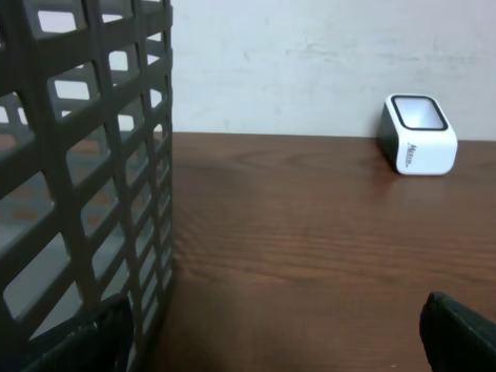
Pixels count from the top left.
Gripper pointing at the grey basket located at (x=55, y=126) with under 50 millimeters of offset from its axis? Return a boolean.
False
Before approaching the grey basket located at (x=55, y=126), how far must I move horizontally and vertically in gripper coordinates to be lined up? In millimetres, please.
Left by 65 millimeters and up by 45 millimeters.
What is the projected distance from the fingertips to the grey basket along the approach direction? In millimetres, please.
28 millimeters.
